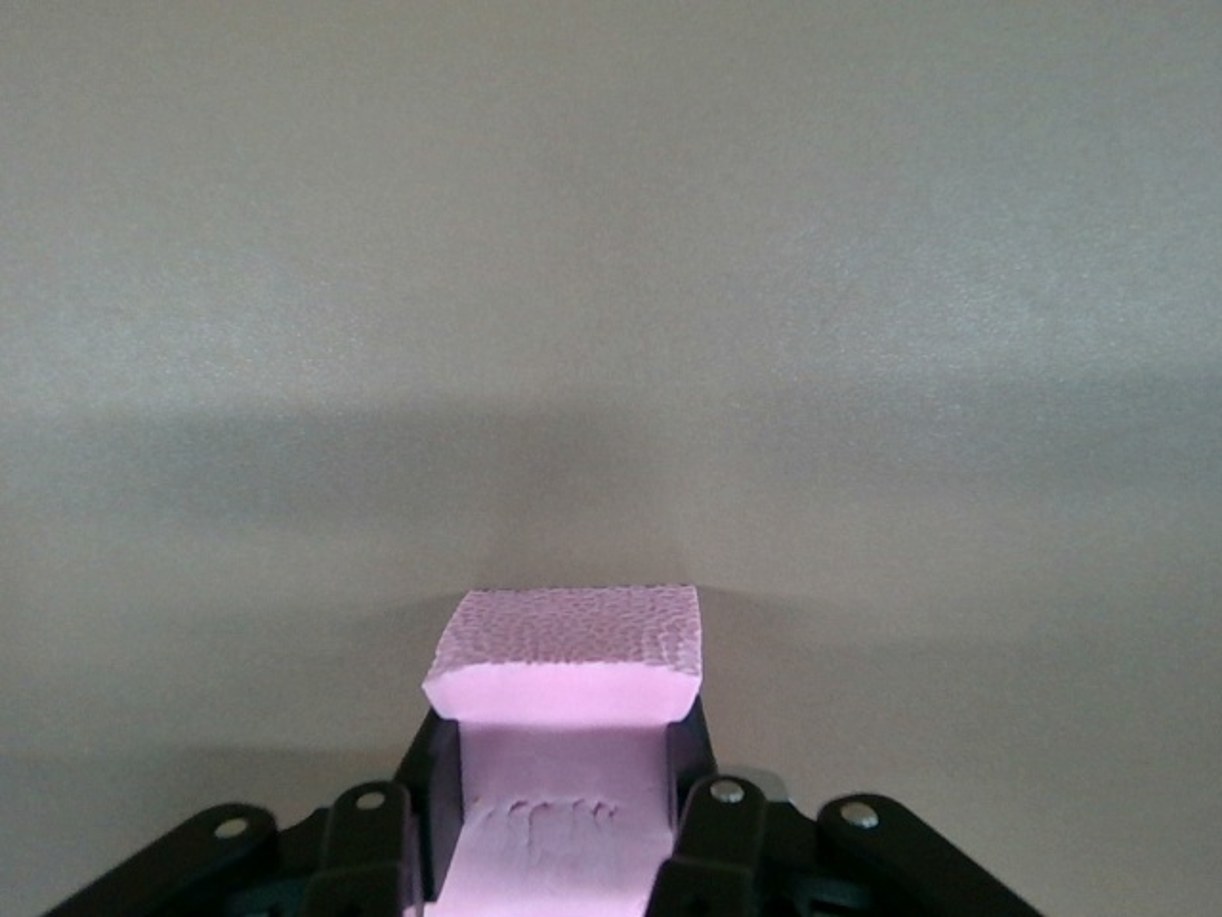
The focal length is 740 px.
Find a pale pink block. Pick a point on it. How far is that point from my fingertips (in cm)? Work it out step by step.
Where the fingertips would meet: pixel (566, 730), depth ~ 16.4 cm
Pale pink block: pixel (541, 658), depth ~ 13.8 cm
Forward = object depth - fingertip depth = 13.8 - 16.4 = -2.6 cm
Right of the fingertips ~ -0.3 cm
Down from the fingertips ~ -2.3 cm
Total distance = sqrt(forward**2 + right**2 + down**2) = sqrt((-2.6)**2 + (-0.3)**2 + (-2.3)**2) = 3.5 cm
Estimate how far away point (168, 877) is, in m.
0.096
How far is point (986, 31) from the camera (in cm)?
17.9
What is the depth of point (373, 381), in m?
0.195
